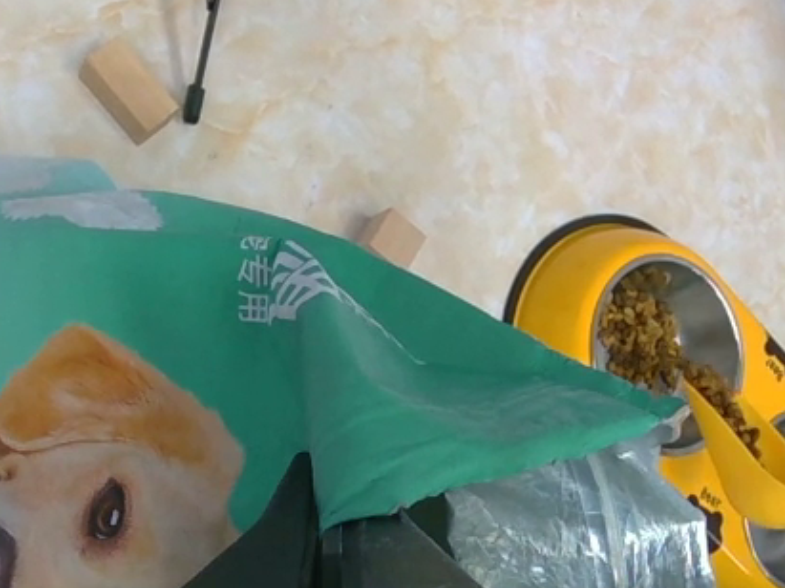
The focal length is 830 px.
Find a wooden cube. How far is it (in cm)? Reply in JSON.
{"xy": [117, 75], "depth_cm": 44.6}
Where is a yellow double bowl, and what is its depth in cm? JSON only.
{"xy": [780, 579], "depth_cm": 60.7}
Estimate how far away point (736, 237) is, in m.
0.670
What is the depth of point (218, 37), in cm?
49.9
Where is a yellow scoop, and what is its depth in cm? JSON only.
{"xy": [780, 495], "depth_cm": 47.1}
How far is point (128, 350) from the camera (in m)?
0.193
